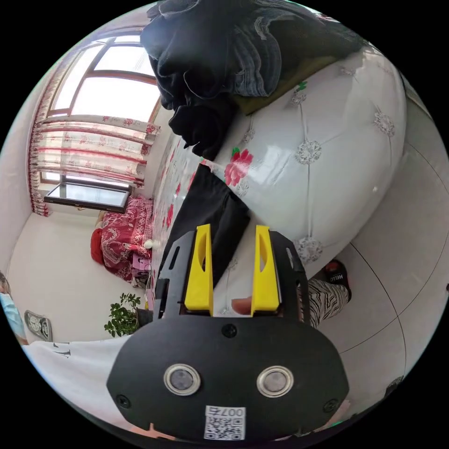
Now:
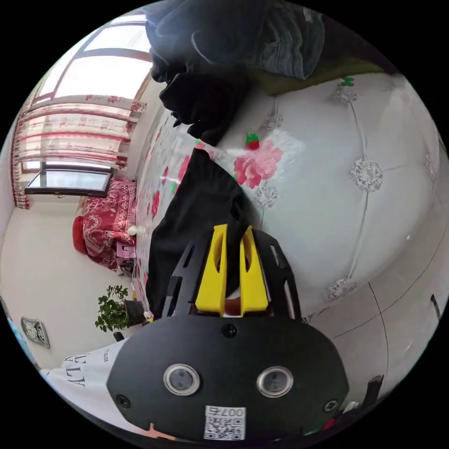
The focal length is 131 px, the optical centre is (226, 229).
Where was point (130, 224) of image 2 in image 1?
[146, 238]
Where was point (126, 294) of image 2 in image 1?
[138, 302]
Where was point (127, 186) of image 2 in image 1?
[145, 204]
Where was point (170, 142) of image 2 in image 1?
[182, 162]
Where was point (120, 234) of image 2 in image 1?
[137, 247]
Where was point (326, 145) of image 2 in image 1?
[280, 142]
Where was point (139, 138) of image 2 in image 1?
[155, 159]
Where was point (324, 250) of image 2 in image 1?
[283, 217]
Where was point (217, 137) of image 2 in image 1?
[214, 154]
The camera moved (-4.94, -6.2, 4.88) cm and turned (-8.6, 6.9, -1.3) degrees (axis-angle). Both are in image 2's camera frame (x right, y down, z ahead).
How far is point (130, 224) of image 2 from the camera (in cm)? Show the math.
In image 1: (146, 238)
Lens distortion: too large to triangulate
Depth by eye ≈ 127.2 cm
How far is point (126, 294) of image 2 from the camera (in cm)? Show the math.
In image 1: (138, 302)
Lens distortion: too large to triangulate
Depth by eye ≈ 89.5 cm
